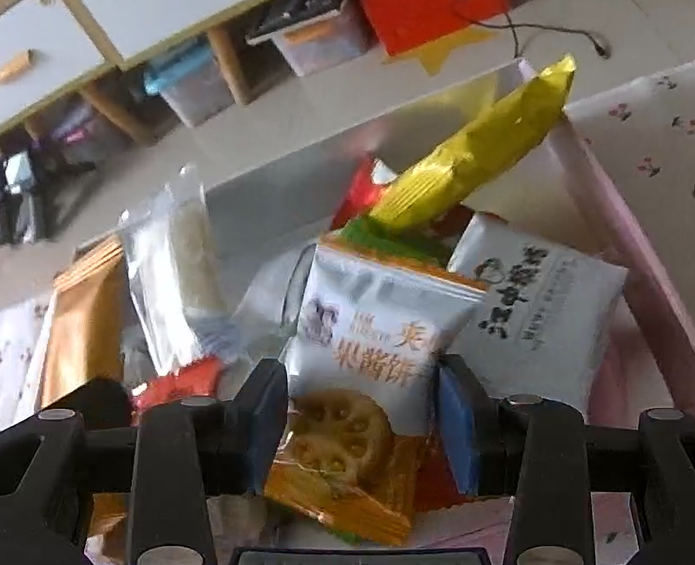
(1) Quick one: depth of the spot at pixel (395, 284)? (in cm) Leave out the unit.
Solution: 13.6
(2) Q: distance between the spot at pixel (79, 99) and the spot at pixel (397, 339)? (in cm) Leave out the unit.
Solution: 120.2
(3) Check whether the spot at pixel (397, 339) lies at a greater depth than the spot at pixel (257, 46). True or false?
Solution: false
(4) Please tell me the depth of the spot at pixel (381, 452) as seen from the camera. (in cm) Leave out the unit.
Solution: 13.4
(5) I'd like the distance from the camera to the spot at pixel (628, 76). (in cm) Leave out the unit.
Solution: 74.5
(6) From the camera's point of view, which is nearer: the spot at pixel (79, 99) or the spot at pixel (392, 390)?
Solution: spot at pixel (392, 390)
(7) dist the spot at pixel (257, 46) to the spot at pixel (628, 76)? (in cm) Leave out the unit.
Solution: 66.7
